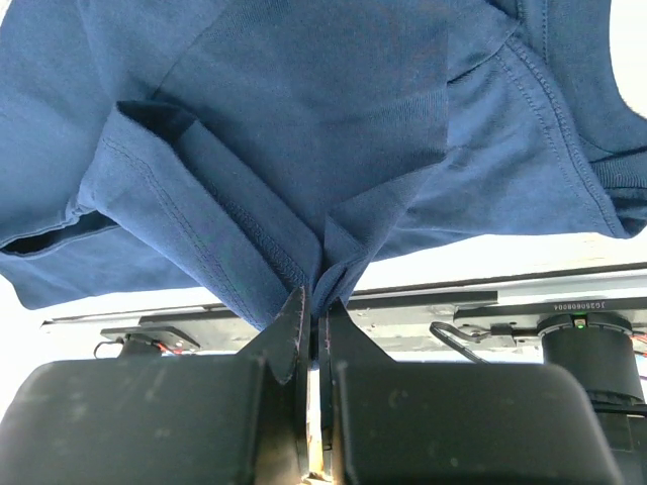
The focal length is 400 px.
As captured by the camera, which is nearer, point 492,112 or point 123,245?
point 492,112

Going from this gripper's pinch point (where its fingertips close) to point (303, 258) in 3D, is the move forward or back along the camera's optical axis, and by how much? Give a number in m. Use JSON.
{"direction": "forward", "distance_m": 0.031}

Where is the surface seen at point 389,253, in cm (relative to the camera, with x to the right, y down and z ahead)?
(4.8, 0.8, 29.1)

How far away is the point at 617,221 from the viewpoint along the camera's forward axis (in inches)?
7.79

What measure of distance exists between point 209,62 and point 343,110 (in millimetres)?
68

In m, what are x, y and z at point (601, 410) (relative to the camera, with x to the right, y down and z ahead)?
(0.180, 0.110, 0.255)

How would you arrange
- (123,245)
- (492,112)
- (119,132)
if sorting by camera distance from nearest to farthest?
(492,112), (119,132), (123,245)

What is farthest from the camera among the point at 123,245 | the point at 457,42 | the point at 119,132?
the point at 123,245

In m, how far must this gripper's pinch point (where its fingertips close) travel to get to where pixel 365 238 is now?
0.037

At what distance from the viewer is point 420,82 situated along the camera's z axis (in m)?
0.167

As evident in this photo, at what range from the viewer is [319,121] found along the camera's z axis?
19.4 centimetres

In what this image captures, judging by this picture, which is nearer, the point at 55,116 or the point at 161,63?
the point at 161,63

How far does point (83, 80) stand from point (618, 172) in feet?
0.945

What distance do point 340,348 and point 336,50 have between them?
0.436 feet

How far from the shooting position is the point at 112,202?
8.80 inches

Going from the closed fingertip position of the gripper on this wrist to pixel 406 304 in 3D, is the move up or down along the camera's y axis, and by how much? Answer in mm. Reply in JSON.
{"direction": "down", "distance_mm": 41}

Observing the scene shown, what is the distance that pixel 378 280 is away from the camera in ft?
1.172

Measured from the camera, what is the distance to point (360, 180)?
197 mm

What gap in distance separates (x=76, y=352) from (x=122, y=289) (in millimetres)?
543

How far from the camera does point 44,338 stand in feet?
2.613

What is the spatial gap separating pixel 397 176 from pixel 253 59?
86mm

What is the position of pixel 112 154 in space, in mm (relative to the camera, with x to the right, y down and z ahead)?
(-115, -48, 213)

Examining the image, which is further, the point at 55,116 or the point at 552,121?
the point at 55,116

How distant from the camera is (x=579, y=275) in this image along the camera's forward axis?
28.8cm

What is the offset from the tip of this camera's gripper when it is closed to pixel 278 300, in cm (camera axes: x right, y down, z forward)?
(-1.7, 0.7, 2.3)

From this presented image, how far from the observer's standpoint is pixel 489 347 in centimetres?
40.0

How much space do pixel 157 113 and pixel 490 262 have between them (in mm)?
245
